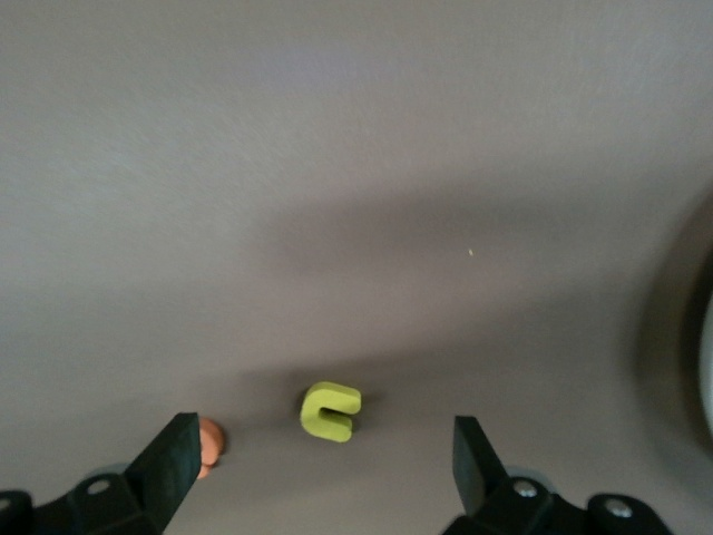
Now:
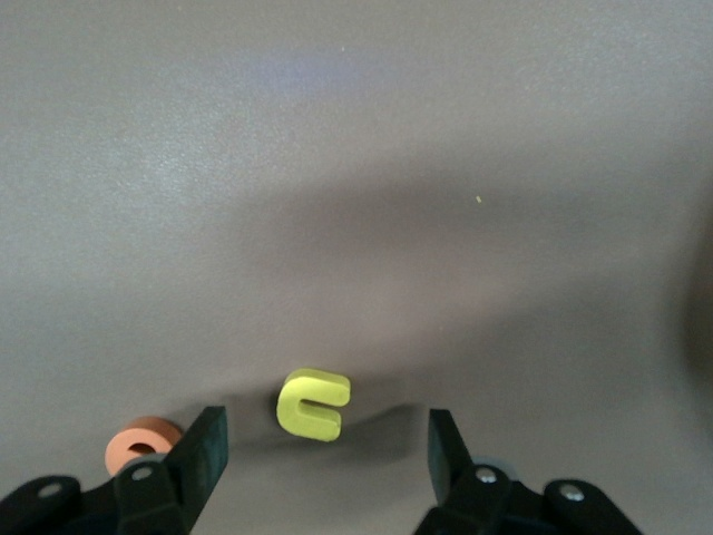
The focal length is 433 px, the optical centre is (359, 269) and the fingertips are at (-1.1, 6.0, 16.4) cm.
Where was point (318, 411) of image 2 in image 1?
[334, 417]
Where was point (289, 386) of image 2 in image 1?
[311, 396]
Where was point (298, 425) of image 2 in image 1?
[317, 427]
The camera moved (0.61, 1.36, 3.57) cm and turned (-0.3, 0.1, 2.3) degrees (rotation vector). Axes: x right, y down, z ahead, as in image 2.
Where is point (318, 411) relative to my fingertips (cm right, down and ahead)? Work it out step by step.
Same point in image 1: (334, 417)
Lens distortion: small
With the camera's turn undone = (334, 417) rotated by (0.3, -0.1, -2.3) degrees = (339, 415)
Parallax in x = 339 - 318 = 21 px
Pixels from centre = 339 - 359 = -20 px
Depth = (focal length * move right - pixels from centre * move ahead) / parallax = (433 * 0.61 - (-20) * 3.57) / 21 = (264.13 - (-71.4)) / 21 = 335.53 / 21 = 16.0 cm
Right of the camera = (x - centre x) * depth / focal length = (318 - 359) * 16.0 / 433 = -1.5 cm
Down from the camera = (y - centre y) * depth / focal length = (411 - 269) * 16.0 / 433 = 5.2 cm
From the fingertips = (right, down, depth) - fingertips = (-1.5, 5.2, 16.0) - (-1.1, 6.0, 16.4) = (-0.4, -0.8, -0.4) cm
Would the fingertips close on that exact spot? yes
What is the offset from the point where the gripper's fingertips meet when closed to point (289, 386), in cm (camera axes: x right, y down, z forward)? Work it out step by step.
Same point in image 1: (311, 396)
Lens distortion: small
With the camera's turn undone = (311, 396) rotated by (0.3, -0.1, -2.3) degrees = (315, 395)
Parallax in x = 315 - 289 = 26 px
Pixels from centre = 315 - 359 = -44 px
Depth = (focal length * move right - pixels from centre * move ahead) / parallax = (433 * 0.61 - (-44) * 3.57) / 26 = (264.13 - (-157.08)) / 26 = 421.21 / 26 = 16.2 cm
Right of the camera = (x - centre x) * depth / focal length = (289 - 359) * 16.2 / 433 = -2.6 cm
Down from the camera = (y - centre y) * depth / focal length = (386 - 269) * 16.2 / 433 = 4.4 cm
From the fingertips = (right, down, depth) - fingertips = (-2.6, 4.4, 16.2) - (-1.1, 6.0, 16.4) = (-1.5, -1.6, -0.2) cm
Would the fingertips close on that exact spot? maybe
